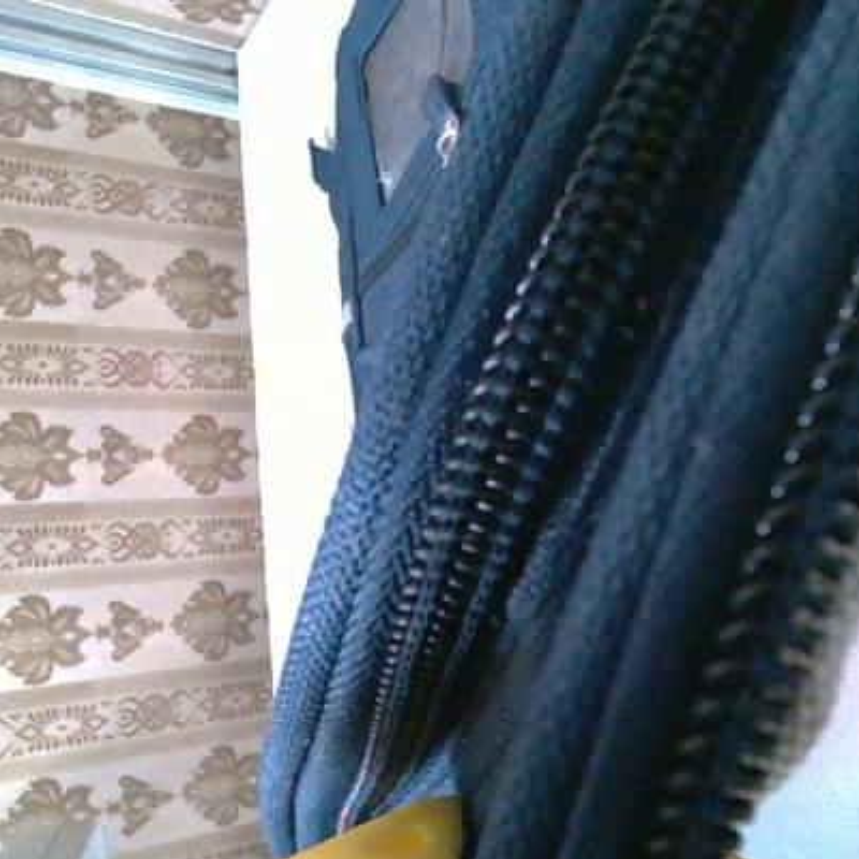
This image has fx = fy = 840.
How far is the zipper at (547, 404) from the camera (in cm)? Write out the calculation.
Actual span ~ 1.2 cm
Opposite edges: (481, 372), (595, 427)
Apparent span = sqrt((595 - 481)**2 + (427 - 372)**2) = 127 px
Depth = focal length * actual span / apparent span = 840 * 1.2 / 127 = 7.9 cm
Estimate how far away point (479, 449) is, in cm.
7.9
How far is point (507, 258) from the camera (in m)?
0.077
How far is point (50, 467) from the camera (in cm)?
64.8
